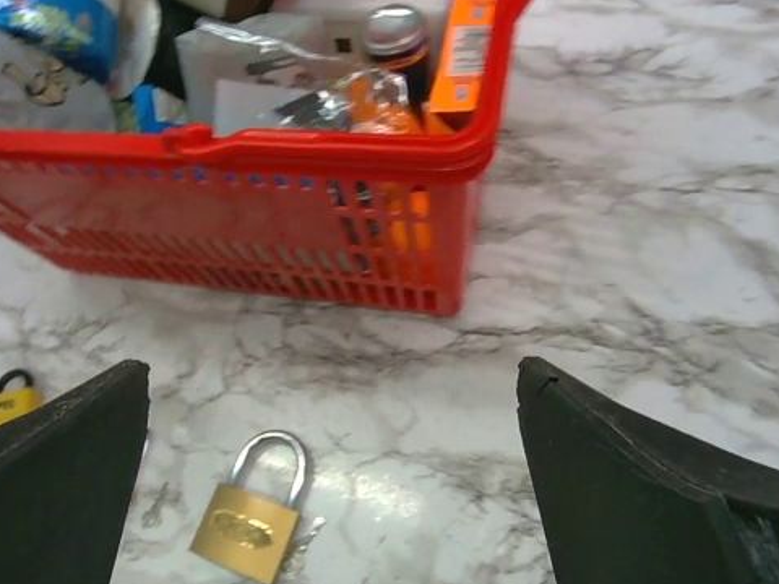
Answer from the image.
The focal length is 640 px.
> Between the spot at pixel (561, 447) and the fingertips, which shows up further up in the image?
the fingertips
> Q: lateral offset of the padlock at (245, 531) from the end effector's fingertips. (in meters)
0.070 meters to the left
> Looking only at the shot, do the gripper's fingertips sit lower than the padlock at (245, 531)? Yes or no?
no
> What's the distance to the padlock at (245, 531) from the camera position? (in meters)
0.438 meters
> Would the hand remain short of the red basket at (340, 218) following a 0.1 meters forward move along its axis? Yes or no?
yes
